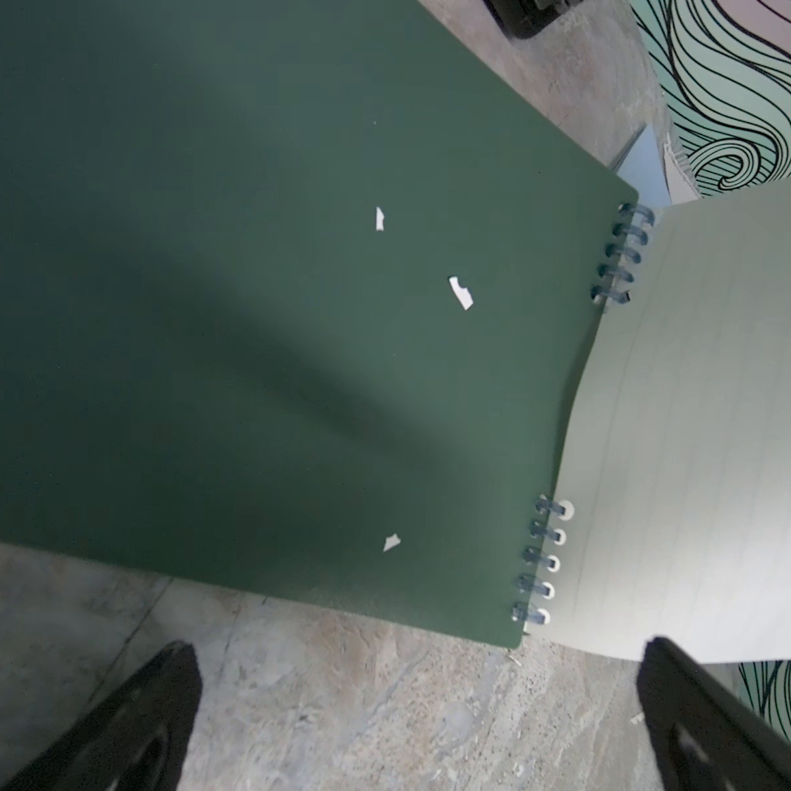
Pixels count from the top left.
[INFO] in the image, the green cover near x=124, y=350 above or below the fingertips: above
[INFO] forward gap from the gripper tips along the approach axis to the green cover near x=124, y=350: 1.2in
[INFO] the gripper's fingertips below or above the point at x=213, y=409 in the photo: below
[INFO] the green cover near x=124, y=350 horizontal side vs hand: left
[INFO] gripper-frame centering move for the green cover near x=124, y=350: left by 2.6in and up by 2.1in
